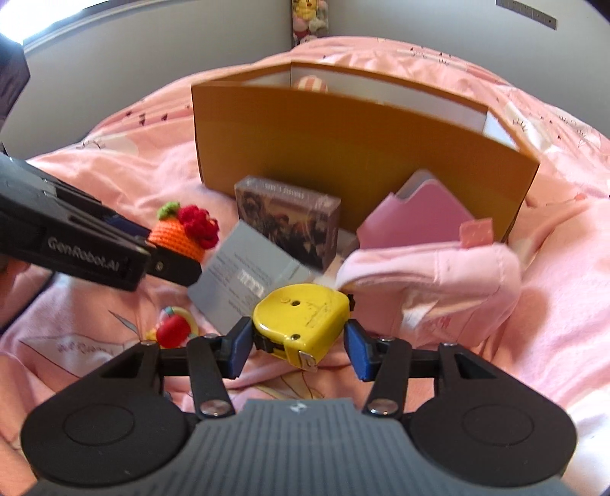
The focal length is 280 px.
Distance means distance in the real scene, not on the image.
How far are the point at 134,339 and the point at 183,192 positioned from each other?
0.166m

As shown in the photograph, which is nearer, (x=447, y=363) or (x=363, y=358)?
(x=447, y=363)

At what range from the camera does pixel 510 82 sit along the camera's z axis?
1185 millimetres

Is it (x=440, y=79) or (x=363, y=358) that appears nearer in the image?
(x=363, y=358)

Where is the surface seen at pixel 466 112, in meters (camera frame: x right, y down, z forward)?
(0.224, -0.195, 0.300)

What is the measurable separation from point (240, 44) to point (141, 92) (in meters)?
0.738

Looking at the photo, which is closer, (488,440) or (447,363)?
(488,440)

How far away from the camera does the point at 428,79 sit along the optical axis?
0.460m

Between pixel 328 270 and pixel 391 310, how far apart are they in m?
0.086

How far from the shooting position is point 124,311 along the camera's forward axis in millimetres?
196

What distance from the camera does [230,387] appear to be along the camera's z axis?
184 mm

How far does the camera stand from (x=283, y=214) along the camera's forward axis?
8.78 inches

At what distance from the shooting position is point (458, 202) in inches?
6.76

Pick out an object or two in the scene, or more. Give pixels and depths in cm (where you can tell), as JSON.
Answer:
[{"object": "yellow tape measure", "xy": [301, 321], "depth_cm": 13.3}, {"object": "grey notebook", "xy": [244, 275], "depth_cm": 22.3}, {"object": "red ring toy", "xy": [174, 330]}, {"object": "pink cloth cap", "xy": [439, 282], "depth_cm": 14.4}]

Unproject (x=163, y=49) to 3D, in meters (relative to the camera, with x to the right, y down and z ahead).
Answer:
(-0.682, -1.037, 1.017)

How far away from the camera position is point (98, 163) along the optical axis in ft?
0.910

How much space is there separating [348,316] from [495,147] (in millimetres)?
150

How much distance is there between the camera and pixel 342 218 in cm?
24.6
